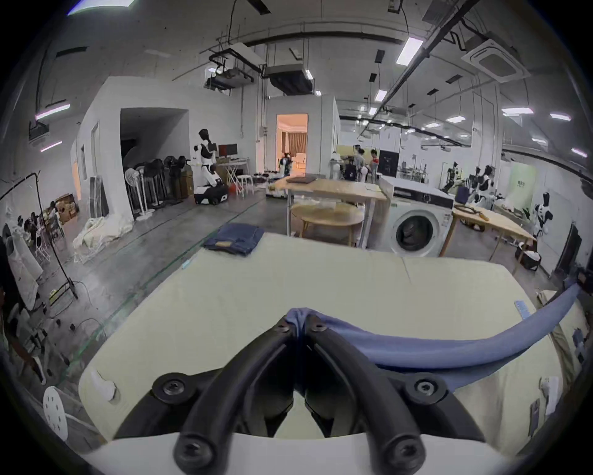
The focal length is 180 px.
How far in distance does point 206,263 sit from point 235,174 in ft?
13.91

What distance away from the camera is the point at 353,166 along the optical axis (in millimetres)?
2457

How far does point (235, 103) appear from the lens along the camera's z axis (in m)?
4.63

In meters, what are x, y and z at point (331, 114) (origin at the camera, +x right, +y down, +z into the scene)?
(1.180, -4.145, 4.917)

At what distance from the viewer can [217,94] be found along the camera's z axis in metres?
3.85

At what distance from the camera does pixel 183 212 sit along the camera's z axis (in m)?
3.01

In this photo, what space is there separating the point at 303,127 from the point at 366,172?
4476mm

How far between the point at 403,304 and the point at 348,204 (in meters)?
1.63

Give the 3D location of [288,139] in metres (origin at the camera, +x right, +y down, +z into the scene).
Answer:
(-0.296, -3.732, 5.982)

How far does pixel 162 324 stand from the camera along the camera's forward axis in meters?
0.40

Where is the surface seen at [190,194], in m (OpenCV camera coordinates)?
(-2.792, -1.130, 4.016)

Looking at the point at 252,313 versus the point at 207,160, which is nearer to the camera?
the point at 252,313

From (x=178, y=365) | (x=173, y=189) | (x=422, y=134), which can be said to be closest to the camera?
(x=178, y=365)

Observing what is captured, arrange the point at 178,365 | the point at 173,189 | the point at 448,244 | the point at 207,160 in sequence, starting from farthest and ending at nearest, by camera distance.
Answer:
the point at 173,189 > the point at 207,160 > the point at 448,244 > the point at 178,365

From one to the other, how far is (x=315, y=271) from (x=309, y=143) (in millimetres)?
5923

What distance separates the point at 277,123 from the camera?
5.42 m

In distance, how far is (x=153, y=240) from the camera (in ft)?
6.75

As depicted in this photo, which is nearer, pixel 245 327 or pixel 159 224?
pixel 245 327

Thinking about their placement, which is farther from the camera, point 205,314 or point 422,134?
point 422,134

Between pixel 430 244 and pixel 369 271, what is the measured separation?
1.04 metres

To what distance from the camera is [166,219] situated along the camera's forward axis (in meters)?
2.70

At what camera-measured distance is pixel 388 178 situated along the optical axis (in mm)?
1503

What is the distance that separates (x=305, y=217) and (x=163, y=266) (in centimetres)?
166.1
